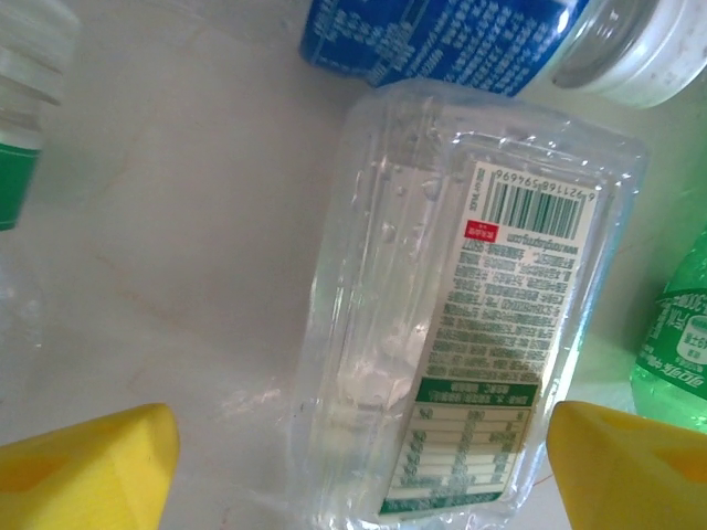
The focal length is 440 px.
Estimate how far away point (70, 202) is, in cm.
11.6
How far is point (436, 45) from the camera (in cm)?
8.0
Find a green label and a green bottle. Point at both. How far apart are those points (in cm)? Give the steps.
Green label: pixel (674, 352), depth ≈ 13.3 cm
Green bottle: pixel (668, 385), depth ≈ 13.3 cm
Gap in the image plane ≈ 1.0 cm
Depth gap = 13.3 − 13.3 = 0.0 cm
Distance = √(gap in the image plane² + depth gap²) = √(1.0² + 0.0²) = 1.0 cm
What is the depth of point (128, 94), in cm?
11.4
